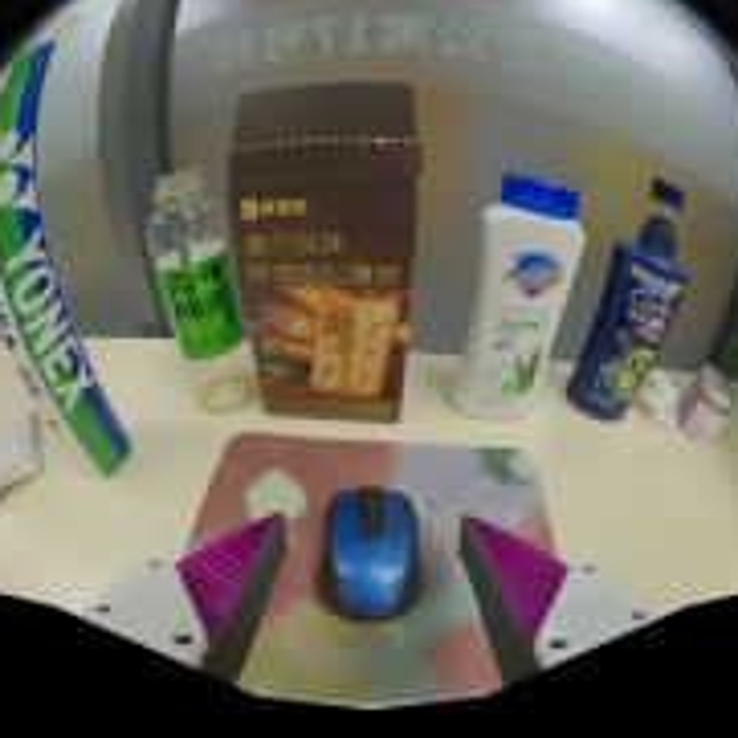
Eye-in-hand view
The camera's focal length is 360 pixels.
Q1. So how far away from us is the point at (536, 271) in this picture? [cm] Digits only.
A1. 21.8

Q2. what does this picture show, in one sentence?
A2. it shows a gripper over a mouse on a patterned mouse pad, with a box, some bottles and a yonex tube on the table around it.

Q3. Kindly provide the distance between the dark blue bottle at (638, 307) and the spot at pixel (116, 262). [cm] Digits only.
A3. 69.6

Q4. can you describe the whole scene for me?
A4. a gripper with purple ribbed fingers is reaching over a colourful mouse pad with a blue computer mouse on it. behind that, on a pale table, there's a brown box, a clear bottle with a green label, a white bottle with a blue cap and a dark blue pump bottle. a tube marked yonex stands on the left.

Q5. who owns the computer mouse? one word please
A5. unknown

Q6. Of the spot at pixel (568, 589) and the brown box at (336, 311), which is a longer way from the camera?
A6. brown box at (336, 311)

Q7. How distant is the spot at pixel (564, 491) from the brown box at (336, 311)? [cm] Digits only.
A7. 22.2

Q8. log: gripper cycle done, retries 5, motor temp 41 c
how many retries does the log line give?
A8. the log gives 5 retries.

